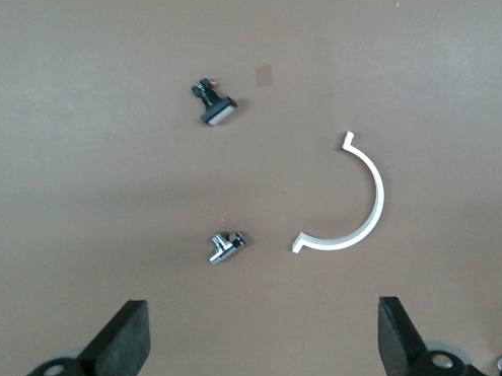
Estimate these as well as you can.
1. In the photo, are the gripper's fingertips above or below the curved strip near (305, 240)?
below
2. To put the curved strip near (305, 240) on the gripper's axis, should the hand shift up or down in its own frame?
down
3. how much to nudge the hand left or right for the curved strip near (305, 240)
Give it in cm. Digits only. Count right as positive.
3.2
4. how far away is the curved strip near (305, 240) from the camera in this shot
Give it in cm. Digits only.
57.9
